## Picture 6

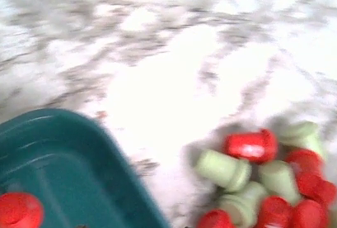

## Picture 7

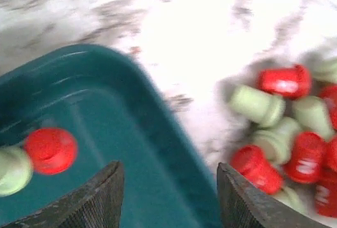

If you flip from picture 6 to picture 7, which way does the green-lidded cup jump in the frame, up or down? Up
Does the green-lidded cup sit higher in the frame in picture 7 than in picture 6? Yes
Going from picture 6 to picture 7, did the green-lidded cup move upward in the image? Yes
